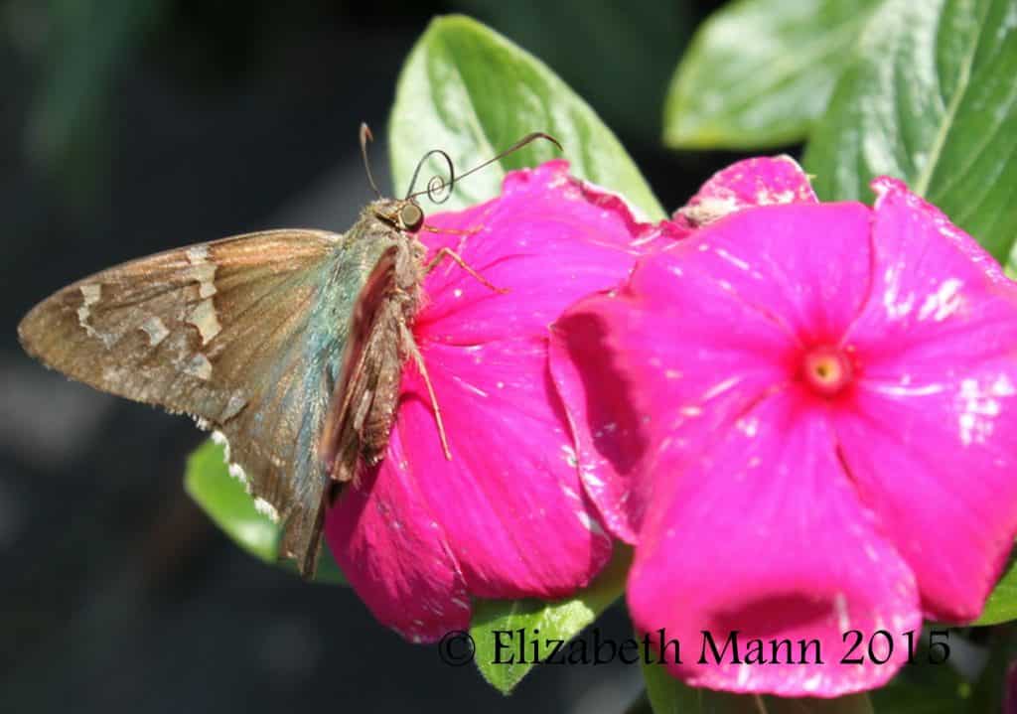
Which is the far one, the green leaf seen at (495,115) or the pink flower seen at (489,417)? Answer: the green leaf
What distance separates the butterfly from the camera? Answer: about 11.8 cm
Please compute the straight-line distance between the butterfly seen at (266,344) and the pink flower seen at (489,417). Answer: about 2.0 cm
